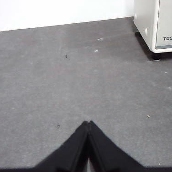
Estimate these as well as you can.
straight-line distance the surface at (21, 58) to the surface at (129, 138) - 0.37 m.
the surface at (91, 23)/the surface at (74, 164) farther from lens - The surface at (91, 23).
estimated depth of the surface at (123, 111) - 0.32 m.
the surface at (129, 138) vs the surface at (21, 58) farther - The surface at (21, 58).
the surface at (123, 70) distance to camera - 0.42 m.
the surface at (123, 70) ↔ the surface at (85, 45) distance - 0.17 m.
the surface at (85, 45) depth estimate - 0.56 m.
